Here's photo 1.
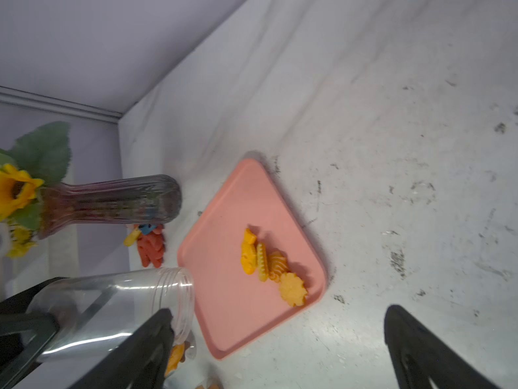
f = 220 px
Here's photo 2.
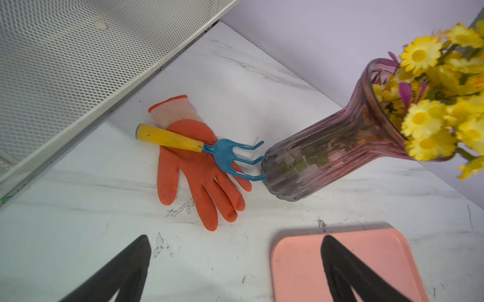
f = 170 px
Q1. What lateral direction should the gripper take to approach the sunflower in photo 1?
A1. left

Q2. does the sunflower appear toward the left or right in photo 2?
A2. right

